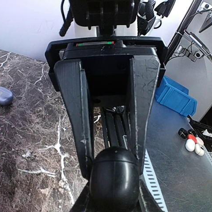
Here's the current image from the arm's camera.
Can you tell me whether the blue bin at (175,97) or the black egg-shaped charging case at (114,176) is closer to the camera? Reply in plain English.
The blue bin at (175,97) and the black egg-shaped charging case at (114,176) differ in depth, and the closer of them is the black egg-shaped charging case.
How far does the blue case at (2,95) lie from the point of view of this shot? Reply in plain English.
Measured from the camera, the blue case at (2,95) is 308 mm away.
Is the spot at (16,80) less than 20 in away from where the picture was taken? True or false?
true
